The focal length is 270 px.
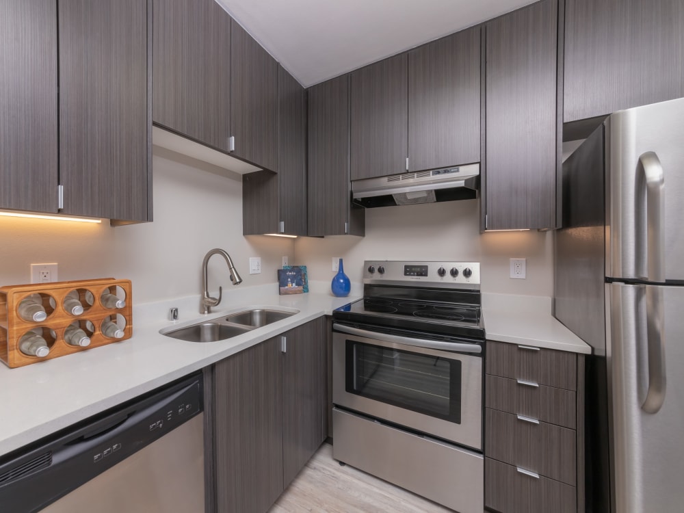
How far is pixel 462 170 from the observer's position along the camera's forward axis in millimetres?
1593

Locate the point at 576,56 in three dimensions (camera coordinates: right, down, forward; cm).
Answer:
(115, -98, 133)

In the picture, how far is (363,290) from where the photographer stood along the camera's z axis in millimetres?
2176

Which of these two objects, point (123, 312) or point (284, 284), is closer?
point (123, 312)

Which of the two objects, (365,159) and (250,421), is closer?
(250,421)

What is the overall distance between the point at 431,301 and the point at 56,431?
5.84ft

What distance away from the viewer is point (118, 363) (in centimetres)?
90

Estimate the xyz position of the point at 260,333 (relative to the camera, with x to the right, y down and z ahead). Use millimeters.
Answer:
(-364, 345, 1219)

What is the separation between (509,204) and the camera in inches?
58.4

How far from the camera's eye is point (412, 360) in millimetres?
1446

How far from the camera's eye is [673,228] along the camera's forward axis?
34.4 inches

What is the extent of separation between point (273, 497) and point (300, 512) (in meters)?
0.18

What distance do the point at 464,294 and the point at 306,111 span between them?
5.84 ft

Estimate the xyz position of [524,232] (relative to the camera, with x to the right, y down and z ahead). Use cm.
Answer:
(115, -15, 170)

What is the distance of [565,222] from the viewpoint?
145 centimetres

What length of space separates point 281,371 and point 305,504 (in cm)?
72

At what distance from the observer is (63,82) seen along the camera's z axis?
2.85 ft

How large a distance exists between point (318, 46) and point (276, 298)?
1741 mm

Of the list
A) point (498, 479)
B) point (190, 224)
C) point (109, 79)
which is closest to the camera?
point (109, 79)

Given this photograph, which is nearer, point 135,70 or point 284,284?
point 135,70

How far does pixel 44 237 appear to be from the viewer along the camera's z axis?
1063 millimetres

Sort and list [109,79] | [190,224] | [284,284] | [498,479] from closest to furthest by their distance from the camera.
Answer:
[109,79]
[498,479]
[190,224]
[284,284]

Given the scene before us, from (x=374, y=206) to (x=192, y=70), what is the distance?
1399mm
